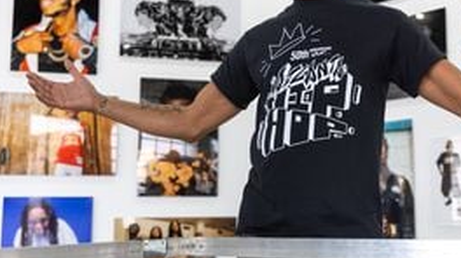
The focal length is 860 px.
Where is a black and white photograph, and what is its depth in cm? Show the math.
Pixel: (178, 21)
Endpoints: (121, 18), (240, 25)
Apparent size = √((240 − 121)² + (25 − 18)²) = 119 px
Actual size ≈ 56.1 cm
Depth = focal length × actual size / apparent size = 860 × 56.1 / 119 = 405.4 cm
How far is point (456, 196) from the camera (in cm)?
346.4
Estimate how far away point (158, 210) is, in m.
3.892
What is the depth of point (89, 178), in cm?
381.9
